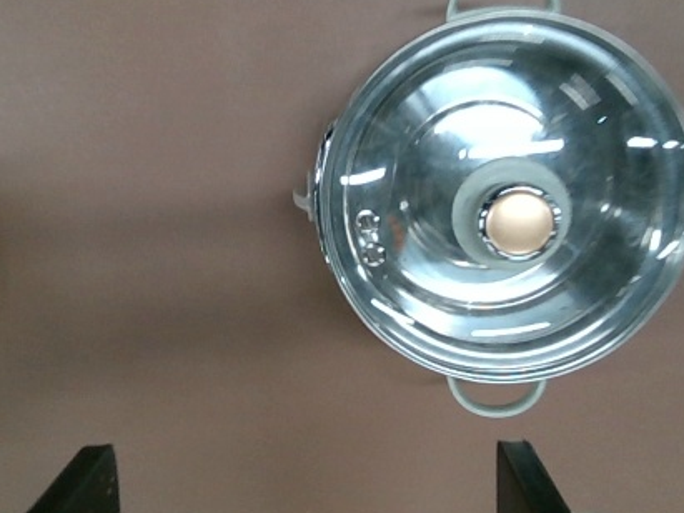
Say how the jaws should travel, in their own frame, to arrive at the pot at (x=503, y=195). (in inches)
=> right by 3.9, then up by 1.9, then forward by 8.2
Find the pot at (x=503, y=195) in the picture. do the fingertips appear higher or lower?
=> lower
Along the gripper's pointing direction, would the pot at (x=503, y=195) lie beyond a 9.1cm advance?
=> yes
